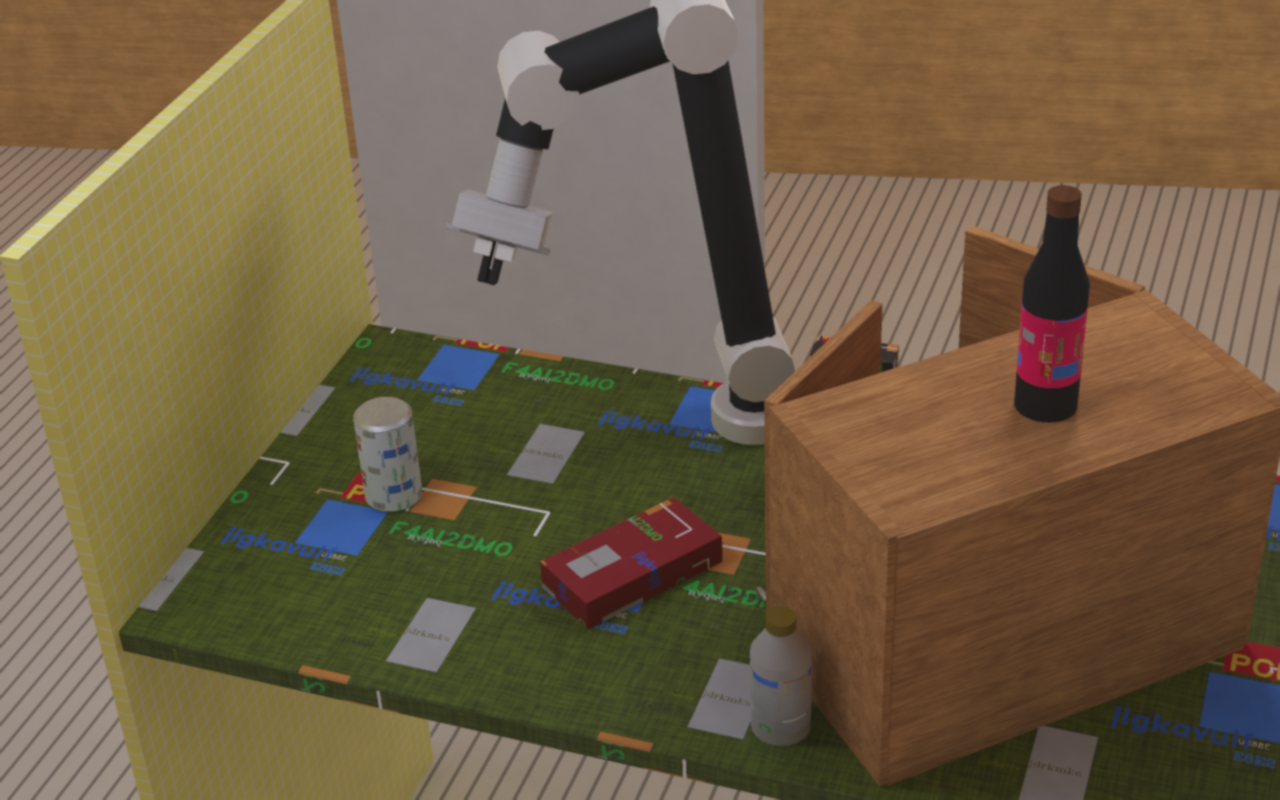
What's the distance from my viewpoint to pixel x=1097, y=696 in m? Answer: 2.1 meters
What's the distance from my viewpoint to the can at x=388, y=454 in m? Answer: 2.3 meters
What's the distance from my viewpoint to the box at x=631, y=562 in m? Answer: 2.2 meters
What's the distance from my viewpoint to pixel x=915, y=790 in m? Answer: 2.0 meters
What's the distance from my viewpoint to the bottle at x=1053, y=316 in m? Answer: 1.9 meters
What's the distance from my viewpoint to pixel x=3, y=589 in m? Answer: 3.6 meters
Camera distance of pixel x=553, y=271 in m? Answer: 3.7 meters
Please determine whether pixel x=272, y=781 is closer to the camera than pixel x=1088, y=217. Answer: Yes
